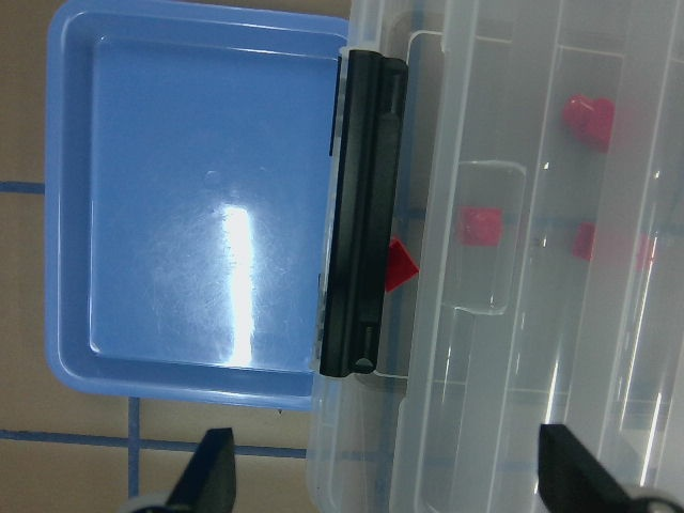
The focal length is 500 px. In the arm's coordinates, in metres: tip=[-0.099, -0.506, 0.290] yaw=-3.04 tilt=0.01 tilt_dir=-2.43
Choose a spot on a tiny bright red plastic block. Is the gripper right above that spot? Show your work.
Tiny bright red plastic block: at (402, 267)
Spot straight below the gripper: (366, 338)
Gap right in the picture ~ 0.035 m
Gap up in the picture ~ 0.025 m
Picture right, in the arm's axes = (cos(yaw), sin(yaw)) = (cos(-3.04), sin(-3.04)) = (-0.995, -0.101)
Picture up, in the arm's axes = (-sin(yaw), cos(yaw)) = (0.101, -0.995)
Move = gap right * picture right + gap up * picture up = 0.035 * (-0.995, -0.101) + 0.025 * (0.101, -0.995) = (-0.032, -0.028) m
Goal = tip + move = (-0.099, -0.506) + (-0.032, -0.028) = (-0.131, -0.534) m
Length of the move = sqrt((-0.032)**2 + (-0.028)**2) = 0.043 m
Lined up (within 0.02 m)? 0.043 >= 0.02, so no
